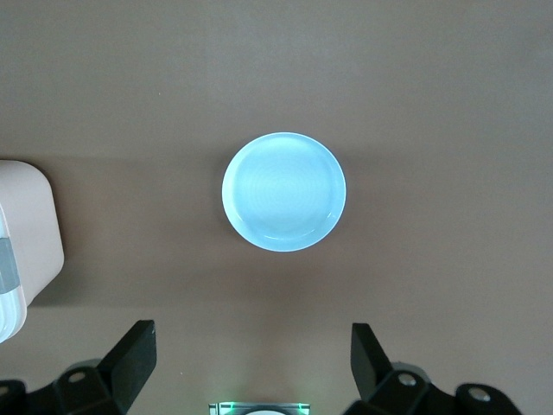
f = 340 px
- State the lateral offset of the white lidded box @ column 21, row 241 with respect to the gripper tips. [millimetres] Tell me briefly.
- From here, 305 mm left.
- State the lateral offset of the empty light blue plate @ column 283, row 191 with respect to the gripper tips. [millimetres] Tell me briefly.
- From here, 22 mm right.
- What forward advance puts the fingertips level with the white lidded box in millimetres? Answer in a sentence.
- I'd say 249 mm.
